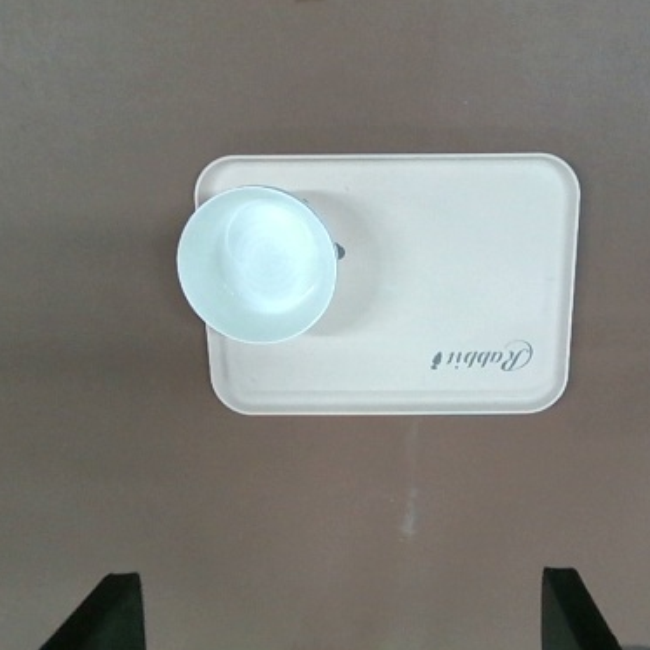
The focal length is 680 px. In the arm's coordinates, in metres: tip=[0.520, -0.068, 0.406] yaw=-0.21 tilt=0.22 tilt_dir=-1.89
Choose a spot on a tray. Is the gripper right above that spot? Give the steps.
Tray: at (488, 251)
Spot straight below the gripper: (386, 250)
Gap right in the image ≈ 0.085 m
Gap up in the image ≈ -0.003 m
Image right, in the arm's axes = (cos(yaw), sin(yaw)) = (cos(-0.21), sin(-0.21)) = (0.978, -0.208)
Image up, in the arm's axes = (-sin(yaw), cos(yaw)) = (0.208, 0.978)
Move = gap right * image right + gap up * image up = 0.085 * (0.978, -0.208) + (-0.003) * (0.208, 0.978) = (0.083, -0.021) m
New position = tip + move = (0.520, -0.068) + (0.083, -0.021) = (0.603, -0.089) m
Length of the move = sqrt(0.083^2 + (-0.021)^2) = 0.086 m
Lined up (within 0.02 m)? 0.086 >= 0.02, so no
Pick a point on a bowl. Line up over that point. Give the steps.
Bowl: at (257, 262)
Spot straight below the gripper: (386, 250)
Gap right in the image ≈ -0.104 m
Gap up in the image ≈ -0.005 m
Image right, in the arm's axes = (cos(yaw), sin(yaw)) = (cos(-0.21), sin(-0.21)) = (0.978, -0.208)
Image up, in the arm's axes = (-sin(yaw), cos(yaw)) = (0.208, 0.978)
Move = gap right * image right + gap up * image up = -0.104 * (0.978, -0.208) + (-0.005) * (0.208, 0.978) = (-0.103, 0.017) m
New position = tip + move = (0.520, -0.068) + (-0.103, 0.017) = (0.417, -0.051) m
Length of the move = sqrt((-0.103)^2 + 0.017^2) = 0.104 m
Lined up before the move (within 0.02 m)? 0.104 >= 0.02, so no
